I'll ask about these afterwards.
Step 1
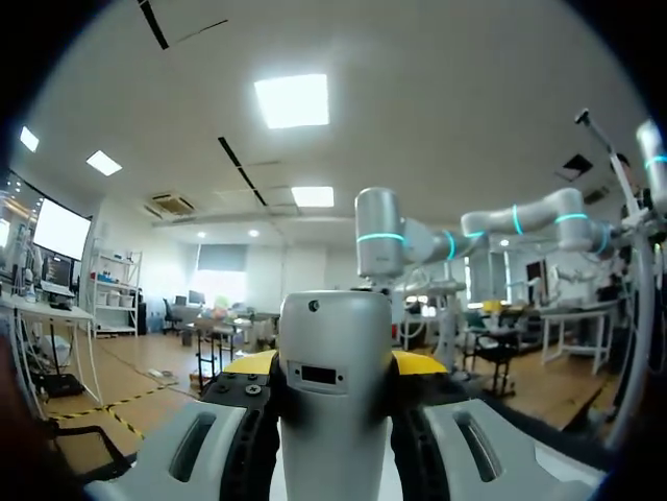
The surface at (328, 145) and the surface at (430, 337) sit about 408cm from each other.
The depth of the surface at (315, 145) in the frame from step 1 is 217cm.
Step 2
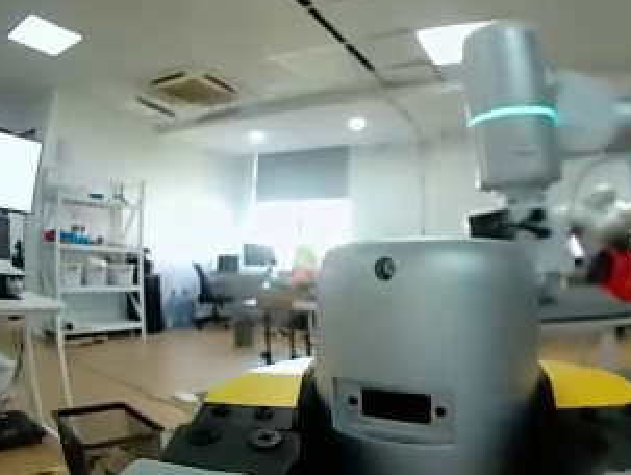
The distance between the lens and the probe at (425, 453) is 8cm.
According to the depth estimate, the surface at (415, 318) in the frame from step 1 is 432cm from the camera.
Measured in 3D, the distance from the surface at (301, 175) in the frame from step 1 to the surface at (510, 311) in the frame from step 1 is 387cm.
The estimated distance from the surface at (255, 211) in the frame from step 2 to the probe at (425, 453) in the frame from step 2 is 616cm.
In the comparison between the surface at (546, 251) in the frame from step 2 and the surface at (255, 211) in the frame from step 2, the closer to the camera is the surface at (546, 251) in the frame from step 2.
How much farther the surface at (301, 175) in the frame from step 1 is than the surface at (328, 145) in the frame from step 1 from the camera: 58cm.
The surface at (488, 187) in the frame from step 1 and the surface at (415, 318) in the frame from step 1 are 294cm apart.
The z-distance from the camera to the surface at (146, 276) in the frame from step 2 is 510cm.
